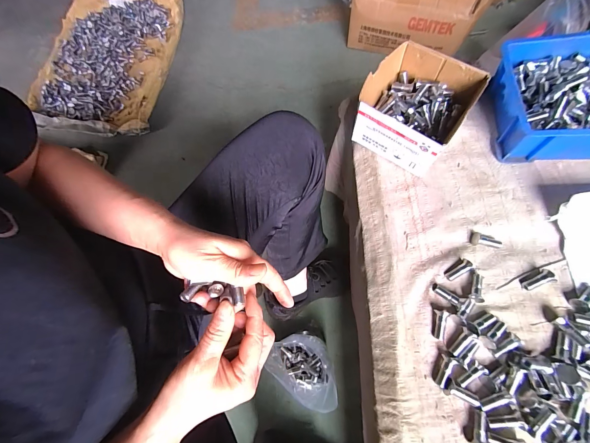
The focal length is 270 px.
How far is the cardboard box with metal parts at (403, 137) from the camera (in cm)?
42.0
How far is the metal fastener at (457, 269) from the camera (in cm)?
36.1
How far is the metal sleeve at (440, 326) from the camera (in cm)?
34.0
